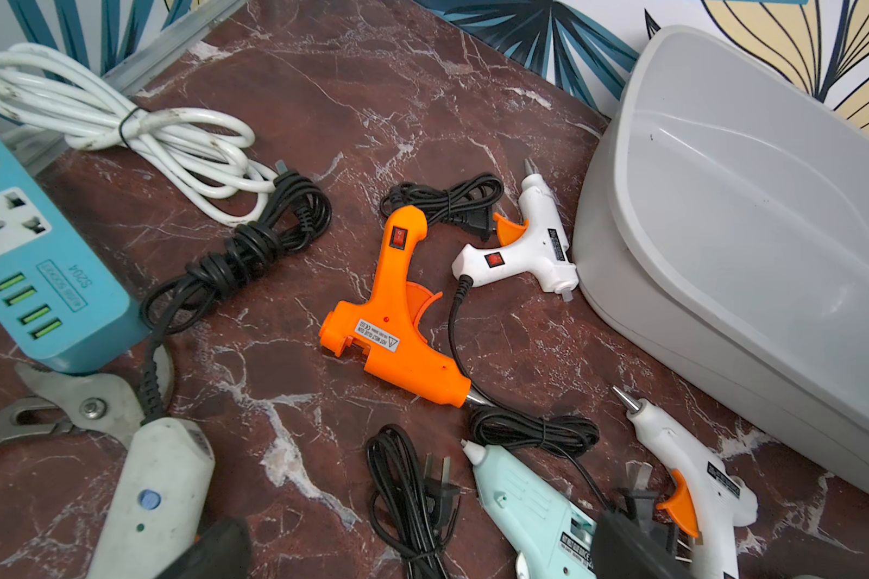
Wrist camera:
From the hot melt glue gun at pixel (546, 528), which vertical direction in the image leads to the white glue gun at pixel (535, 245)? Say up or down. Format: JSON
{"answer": "up"}
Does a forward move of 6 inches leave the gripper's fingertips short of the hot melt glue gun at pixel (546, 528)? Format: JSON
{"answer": false}
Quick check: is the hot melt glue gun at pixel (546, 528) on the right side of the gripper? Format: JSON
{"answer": true}
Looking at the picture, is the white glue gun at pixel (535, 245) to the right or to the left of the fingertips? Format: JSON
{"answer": "right"}
